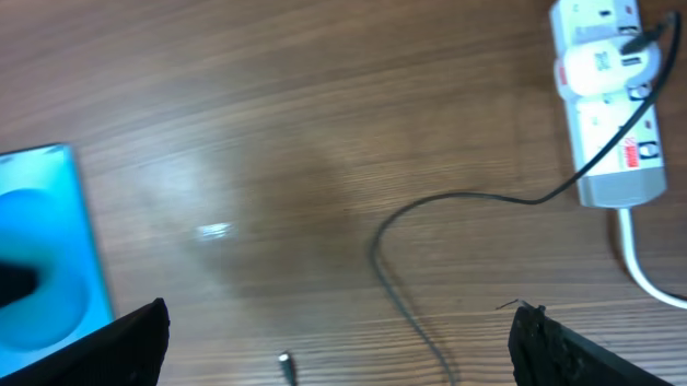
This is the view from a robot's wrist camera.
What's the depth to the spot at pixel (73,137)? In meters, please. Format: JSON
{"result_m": 0.475}
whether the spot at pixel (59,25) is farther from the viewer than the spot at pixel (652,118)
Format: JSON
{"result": true}
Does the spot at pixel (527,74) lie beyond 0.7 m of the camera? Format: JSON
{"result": false}
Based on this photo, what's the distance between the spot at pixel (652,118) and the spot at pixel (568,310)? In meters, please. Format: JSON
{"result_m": 0.197}
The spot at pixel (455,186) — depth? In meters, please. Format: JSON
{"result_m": 0.378}
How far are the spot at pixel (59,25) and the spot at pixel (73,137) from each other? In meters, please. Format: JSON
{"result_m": 0.160}
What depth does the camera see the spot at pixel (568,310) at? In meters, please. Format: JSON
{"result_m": 0.353}
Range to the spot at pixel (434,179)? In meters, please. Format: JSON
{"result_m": 0.382}
